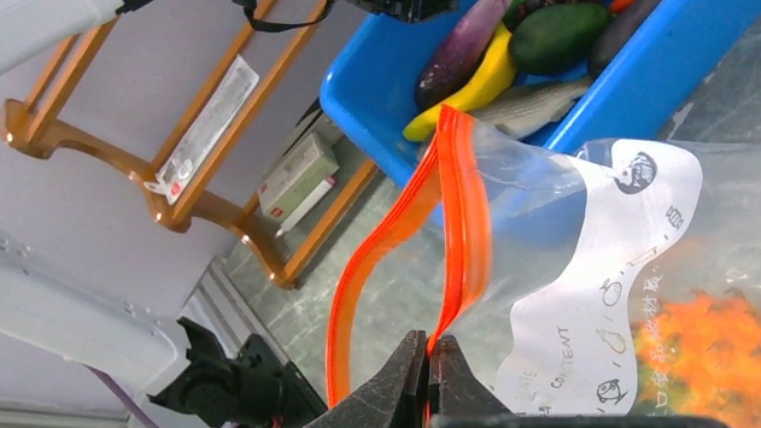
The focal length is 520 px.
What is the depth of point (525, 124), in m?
0.49
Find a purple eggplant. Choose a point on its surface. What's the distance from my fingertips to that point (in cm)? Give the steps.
Where the fingertips would meet: at (431, 345), depth ≈ 14.9 cm
Purple eggplant: at (448, 71), depth ≈ 54.5 cm
Forward = object depth − fingertip depth = 54.5 − 14.9 = 39.6 cm
Right of the fingertips ≈ 0.2 cm
Down from the fingertips ≈ -23.6 cm
Straight-line distance = √(forward² + right² + down²) = √(39.6² + 0.2² + (-23.6)²) = 46.1 cm
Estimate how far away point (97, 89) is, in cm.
59.5
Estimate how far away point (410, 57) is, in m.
0.56
